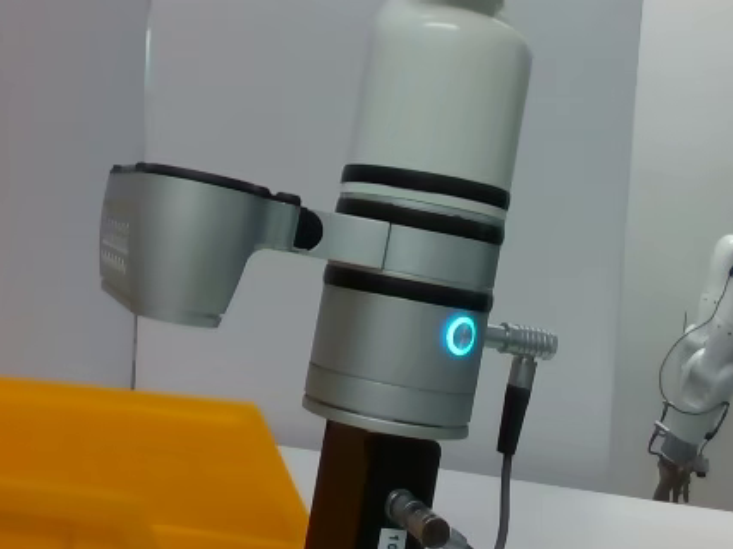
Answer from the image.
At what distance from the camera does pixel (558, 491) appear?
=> 78.2 cm.
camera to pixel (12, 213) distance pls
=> 70.5 cm.
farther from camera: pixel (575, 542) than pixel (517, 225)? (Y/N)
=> N.
